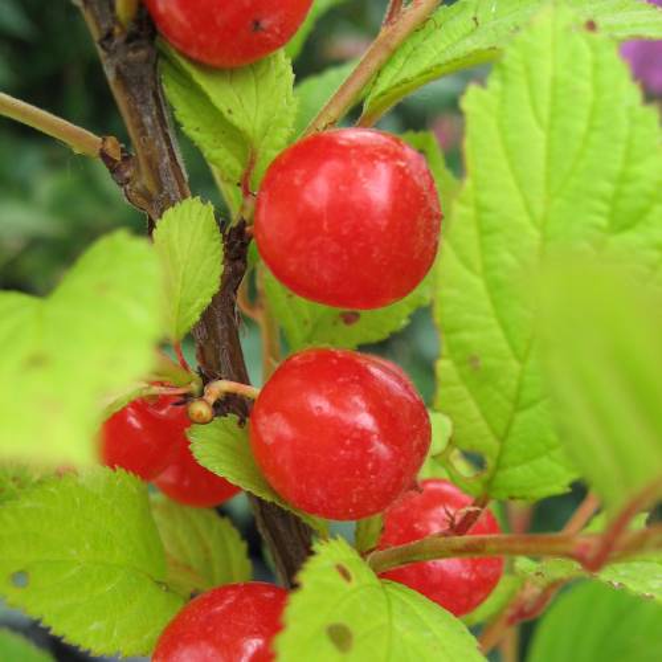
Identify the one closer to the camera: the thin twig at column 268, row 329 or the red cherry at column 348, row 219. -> red cherry
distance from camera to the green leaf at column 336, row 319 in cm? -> 14.1
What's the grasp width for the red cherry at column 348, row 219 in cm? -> 1.3
